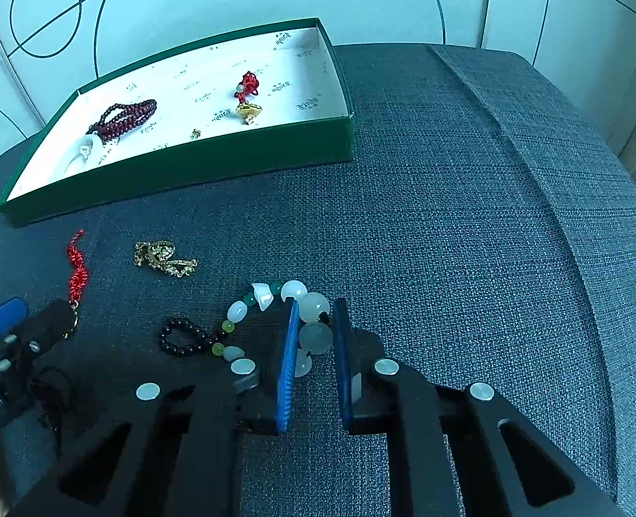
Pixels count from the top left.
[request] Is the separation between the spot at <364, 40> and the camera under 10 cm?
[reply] No.
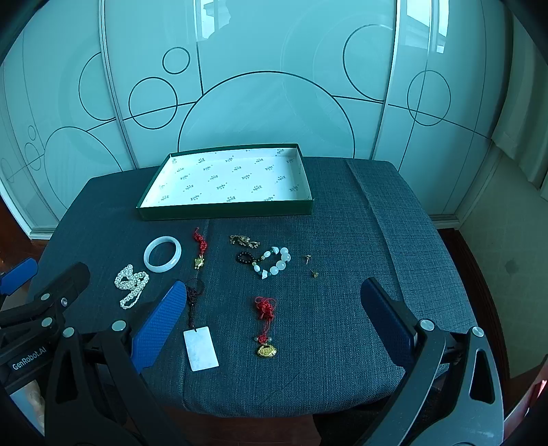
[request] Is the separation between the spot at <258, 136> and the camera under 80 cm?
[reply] Yes.
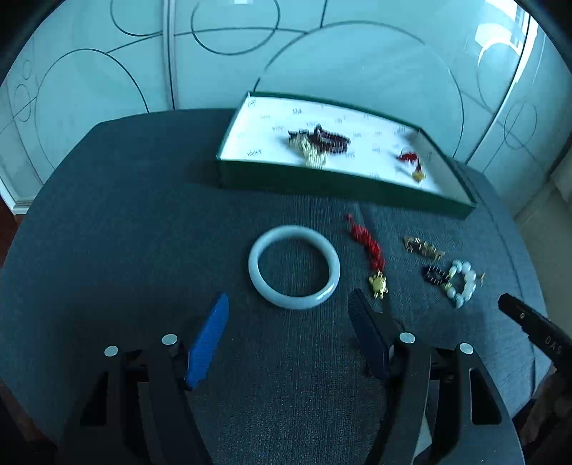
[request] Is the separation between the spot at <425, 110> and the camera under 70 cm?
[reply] Yes.
